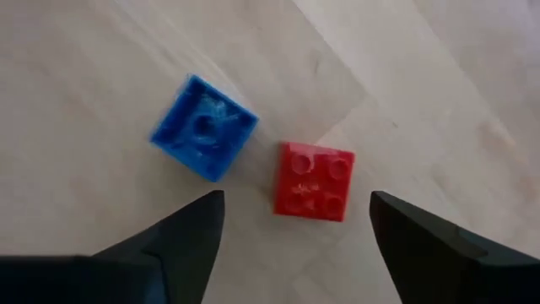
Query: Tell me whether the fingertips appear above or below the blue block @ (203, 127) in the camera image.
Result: below
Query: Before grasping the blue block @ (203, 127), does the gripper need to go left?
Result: yep
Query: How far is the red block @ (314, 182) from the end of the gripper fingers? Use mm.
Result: 13mm
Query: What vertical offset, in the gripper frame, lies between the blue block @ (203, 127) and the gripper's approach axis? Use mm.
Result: up: 26mm
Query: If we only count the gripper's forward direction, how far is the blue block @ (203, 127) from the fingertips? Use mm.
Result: 13mm
